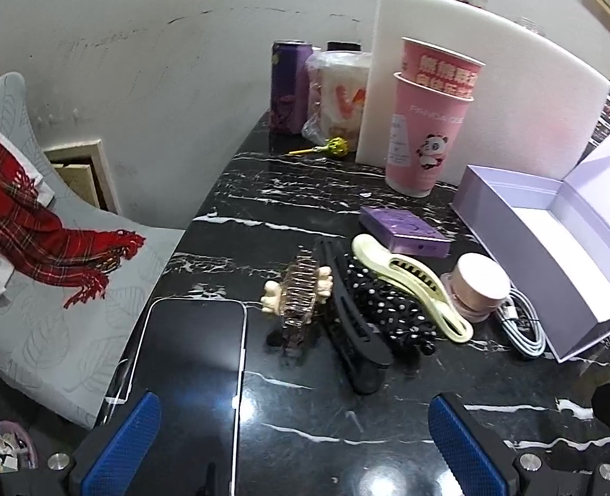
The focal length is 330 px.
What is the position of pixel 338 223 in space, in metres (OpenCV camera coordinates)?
(0.033, -0.024, 0.314)

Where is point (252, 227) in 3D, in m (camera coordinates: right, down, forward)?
(-0.048, -0.020, 0.300)

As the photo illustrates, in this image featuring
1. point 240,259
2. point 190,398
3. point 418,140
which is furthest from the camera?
point 418,140

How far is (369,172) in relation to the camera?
0.404m

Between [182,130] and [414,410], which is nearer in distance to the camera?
[414,410]

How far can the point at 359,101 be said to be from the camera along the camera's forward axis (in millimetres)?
395

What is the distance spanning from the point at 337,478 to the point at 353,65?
1.367 ft

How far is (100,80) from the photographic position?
57.8 cm

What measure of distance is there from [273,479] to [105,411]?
0.113 m

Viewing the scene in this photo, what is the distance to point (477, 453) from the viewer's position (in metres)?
0.067

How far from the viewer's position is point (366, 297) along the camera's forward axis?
0.223 metres

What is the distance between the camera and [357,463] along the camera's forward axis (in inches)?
5.97

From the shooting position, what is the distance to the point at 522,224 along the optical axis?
0.259 meters

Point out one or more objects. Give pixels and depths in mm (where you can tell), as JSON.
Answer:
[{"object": "pink round compact", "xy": [481, 289], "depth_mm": 220}, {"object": "cream clip", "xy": [410, 279], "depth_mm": 217}, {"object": "small purple box", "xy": [404, 231], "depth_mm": 243}, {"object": "black hair clip", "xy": [354, 326], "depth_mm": 203}, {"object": "coiled white cable", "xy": [524, 321]}, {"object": "polka-dot clip", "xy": [391, 305], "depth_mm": 216}]

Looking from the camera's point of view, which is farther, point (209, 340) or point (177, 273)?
point (177, 273)

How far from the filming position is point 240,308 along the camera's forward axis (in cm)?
21.7

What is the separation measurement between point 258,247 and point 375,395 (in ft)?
0.512
